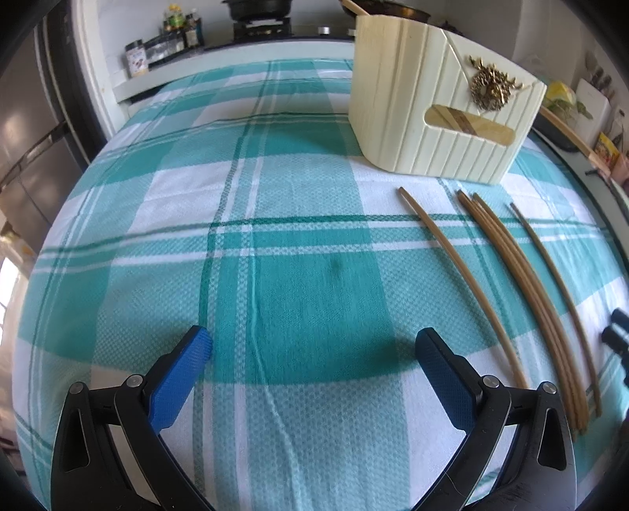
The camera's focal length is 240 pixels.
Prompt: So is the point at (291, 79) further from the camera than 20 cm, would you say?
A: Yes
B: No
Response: A

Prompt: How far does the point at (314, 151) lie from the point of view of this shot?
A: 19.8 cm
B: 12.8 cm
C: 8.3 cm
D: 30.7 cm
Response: A

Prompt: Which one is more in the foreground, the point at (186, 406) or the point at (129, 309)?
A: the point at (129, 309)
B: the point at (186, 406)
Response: B

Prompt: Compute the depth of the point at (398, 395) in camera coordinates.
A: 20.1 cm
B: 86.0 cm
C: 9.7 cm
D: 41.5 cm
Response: C

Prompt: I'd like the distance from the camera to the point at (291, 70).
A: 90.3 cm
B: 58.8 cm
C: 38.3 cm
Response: C

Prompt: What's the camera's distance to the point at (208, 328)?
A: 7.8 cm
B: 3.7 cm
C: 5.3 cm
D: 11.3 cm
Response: D

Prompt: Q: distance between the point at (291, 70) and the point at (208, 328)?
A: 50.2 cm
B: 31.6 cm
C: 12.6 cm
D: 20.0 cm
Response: A

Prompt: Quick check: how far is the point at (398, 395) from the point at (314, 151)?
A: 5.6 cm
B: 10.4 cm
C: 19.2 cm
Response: C

